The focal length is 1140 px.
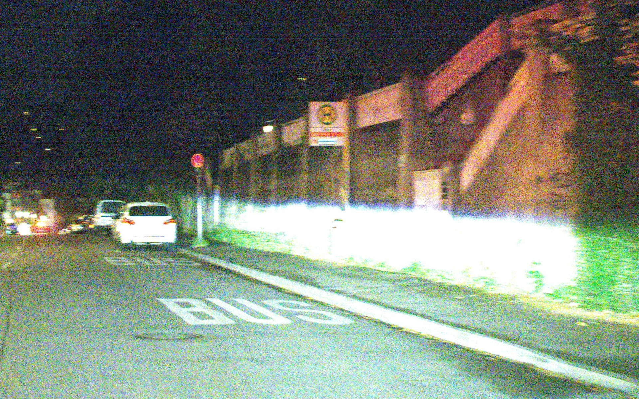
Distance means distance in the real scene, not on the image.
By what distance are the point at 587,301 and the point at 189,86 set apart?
144 feet

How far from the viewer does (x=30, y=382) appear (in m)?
9.50

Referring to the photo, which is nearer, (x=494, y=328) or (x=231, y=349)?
(x=231, y=349)

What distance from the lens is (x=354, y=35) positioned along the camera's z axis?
77.0 ft

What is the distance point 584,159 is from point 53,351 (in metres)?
7.15

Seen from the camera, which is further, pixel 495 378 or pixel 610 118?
pixel 610 118

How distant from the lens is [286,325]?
548 inches

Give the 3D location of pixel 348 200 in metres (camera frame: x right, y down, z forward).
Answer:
(0.69, 0.11, 25.12)

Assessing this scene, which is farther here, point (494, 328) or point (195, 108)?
point (195, 108)

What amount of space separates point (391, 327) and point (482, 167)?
4965mm

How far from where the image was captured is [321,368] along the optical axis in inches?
399

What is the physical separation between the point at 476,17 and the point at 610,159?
29.0 feet

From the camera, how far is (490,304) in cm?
1465

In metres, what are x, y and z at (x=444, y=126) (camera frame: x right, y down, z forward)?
(2.30, -1.25, 20.72)

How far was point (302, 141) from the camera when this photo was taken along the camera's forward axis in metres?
30.3

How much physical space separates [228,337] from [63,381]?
10.6 ft

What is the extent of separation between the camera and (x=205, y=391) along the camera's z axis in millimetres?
8936

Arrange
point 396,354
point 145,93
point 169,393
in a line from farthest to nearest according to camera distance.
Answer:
point 145,93 > point 396,354 > point 169,393

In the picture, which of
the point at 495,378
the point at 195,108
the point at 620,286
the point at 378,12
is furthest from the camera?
the point at 195,108

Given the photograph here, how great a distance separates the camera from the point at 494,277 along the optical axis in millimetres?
16876

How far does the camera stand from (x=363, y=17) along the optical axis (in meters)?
23.0

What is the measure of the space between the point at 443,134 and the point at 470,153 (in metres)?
0.66

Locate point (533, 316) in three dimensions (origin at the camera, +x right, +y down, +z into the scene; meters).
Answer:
(2.51, 1.40, 13.26)
